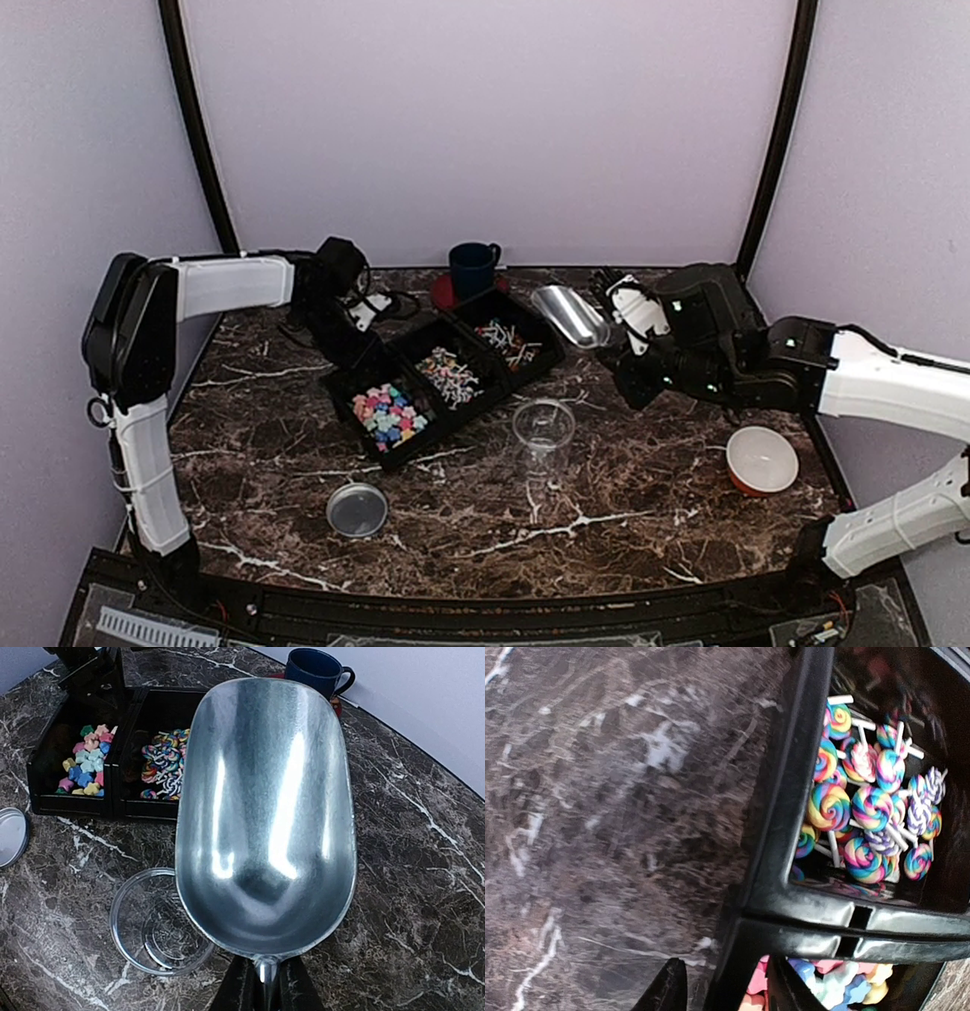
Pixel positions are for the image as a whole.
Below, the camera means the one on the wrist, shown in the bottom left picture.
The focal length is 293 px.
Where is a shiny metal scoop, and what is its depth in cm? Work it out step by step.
Pixel: (265, 812)
Endpoints: (176, 831), (354, 831)
Apparent span = 354 − 176 = 178 px
Actual span ≈ 6.3 cm
Distance from the camera = focal length × actual span ÷ apparent span = 293 × 6.3 ÷ 178 = 10.4 cm
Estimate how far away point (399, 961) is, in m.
0.29
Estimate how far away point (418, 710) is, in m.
0.47
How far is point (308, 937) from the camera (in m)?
0.09
